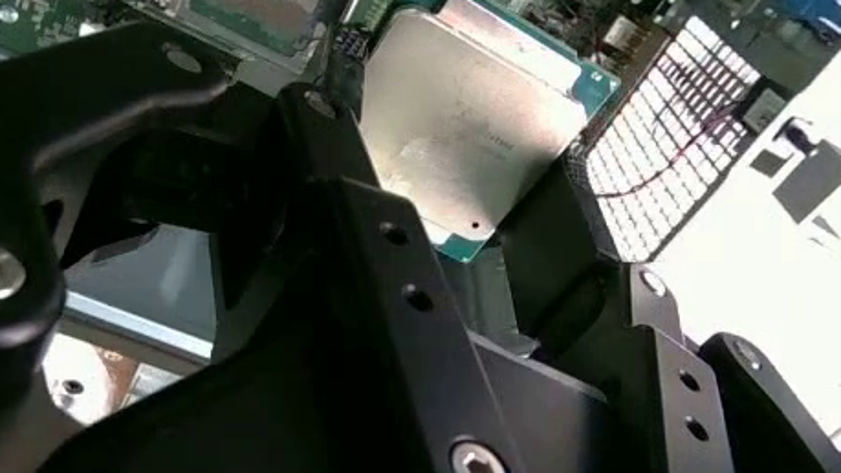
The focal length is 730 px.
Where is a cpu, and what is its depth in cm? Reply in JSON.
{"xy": [473, 114], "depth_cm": 14.6}
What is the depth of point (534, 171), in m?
0.154
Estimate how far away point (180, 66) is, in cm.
10.5
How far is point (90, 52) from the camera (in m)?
0.096
